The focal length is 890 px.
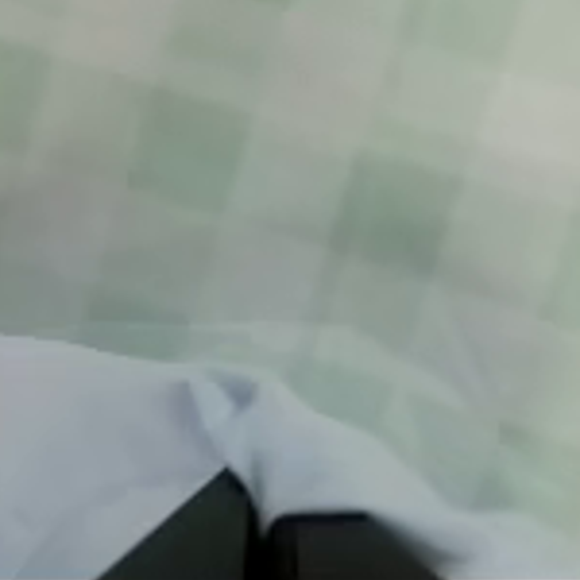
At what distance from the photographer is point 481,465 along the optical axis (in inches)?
12.34

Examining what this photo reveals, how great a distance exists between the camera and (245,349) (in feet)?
1.048

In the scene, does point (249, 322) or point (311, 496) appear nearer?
point (311, 496)

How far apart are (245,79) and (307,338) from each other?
95mm

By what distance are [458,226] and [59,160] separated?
145mm

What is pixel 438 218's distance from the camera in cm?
31.1

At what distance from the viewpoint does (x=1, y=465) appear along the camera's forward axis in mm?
304

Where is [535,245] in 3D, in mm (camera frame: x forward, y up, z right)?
(308, 15, 84)

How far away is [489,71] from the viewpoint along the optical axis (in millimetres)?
307

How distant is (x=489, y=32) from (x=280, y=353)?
0.433 feet

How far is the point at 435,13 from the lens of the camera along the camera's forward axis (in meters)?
0.308

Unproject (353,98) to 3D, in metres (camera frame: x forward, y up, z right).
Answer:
(0.312, 0.067, 0.022)

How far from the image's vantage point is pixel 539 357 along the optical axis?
310 mm

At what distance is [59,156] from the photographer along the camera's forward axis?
32.2 centimetres

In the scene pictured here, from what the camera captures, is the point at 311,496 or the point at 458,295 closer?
the point at 311,496

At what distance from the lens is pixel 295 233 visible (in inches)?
12.43

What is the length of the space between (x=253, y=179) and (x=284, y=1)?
63 millimetres

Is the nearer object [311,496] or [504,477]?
[311,496]

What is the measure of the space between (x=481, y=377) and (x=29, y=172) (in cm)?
17.9

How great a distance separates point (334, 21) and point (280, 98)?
3.2 centimetres

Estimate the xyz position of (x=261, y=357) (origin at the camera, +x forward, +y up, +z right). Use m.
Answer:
(0.319, -0.024, -0.011)
